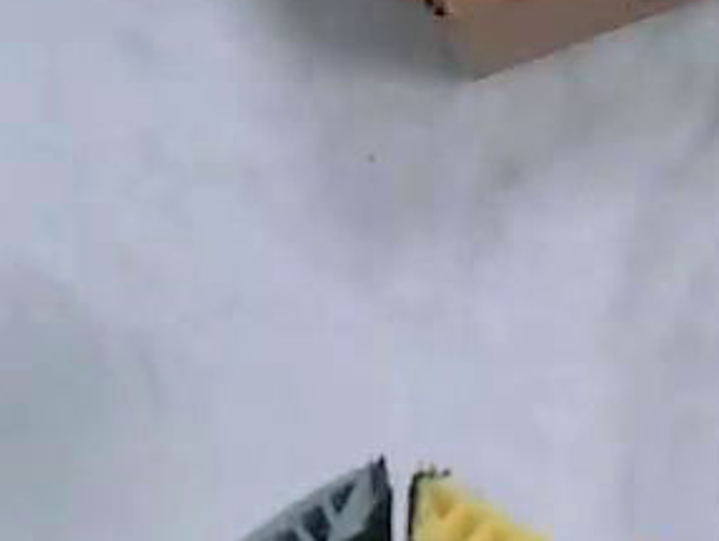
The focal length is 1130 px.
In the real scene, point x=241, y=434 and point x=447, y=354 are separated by 0.05 metres, point to point.
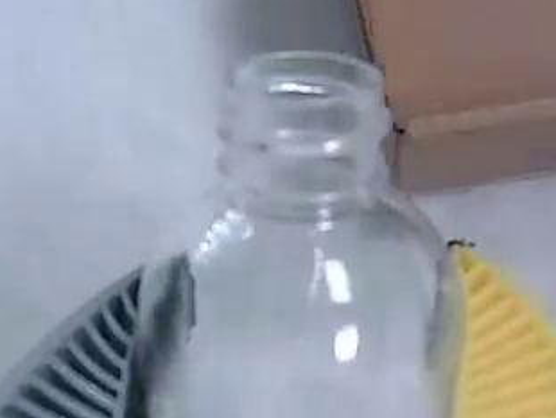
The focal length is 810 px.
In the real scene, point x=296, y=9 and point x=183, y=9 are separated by 0.03 metres, point to point.
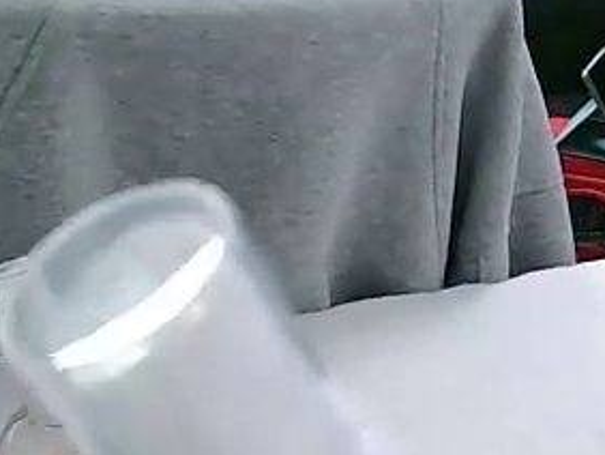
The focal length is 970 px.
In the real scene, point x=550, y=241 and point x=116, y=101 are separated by 0.30 metres, point to point.
